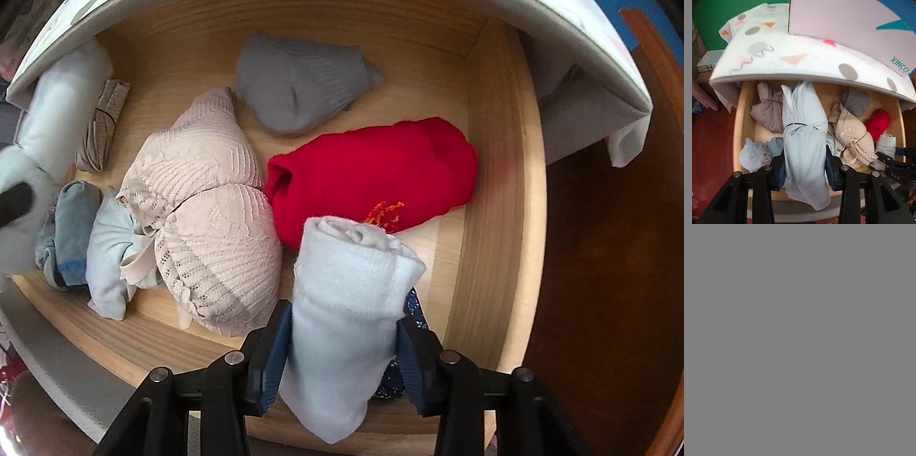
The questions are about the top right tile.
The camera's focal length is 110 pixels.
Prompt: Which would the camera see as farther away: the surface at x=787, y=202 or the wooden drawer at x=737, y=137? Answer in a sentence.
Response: Of the pair the surface at x=787, y=202 and the wooden drawer at x=737, y=137, the one farther out is the wooden drawer at x=737, y=137.

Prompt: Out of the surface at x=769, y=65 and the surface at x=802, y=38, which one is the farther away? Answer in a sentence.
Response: As for the surface at x=769, y=65 and the surface at x=802, y=38, the farther away is the surface at x=802, y=38.

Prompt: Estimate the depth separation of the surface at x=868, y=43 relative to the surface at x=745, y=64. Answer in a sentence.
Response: Compared with the surface at x=745, y=64, the surface at x=868, y=43 is farther from the lens by 0.8 inches.

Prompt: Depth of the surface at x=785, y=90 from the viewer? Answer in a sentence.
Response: Looking through the camera, the surface at x=785, y=90 is about 5.7 inches away.

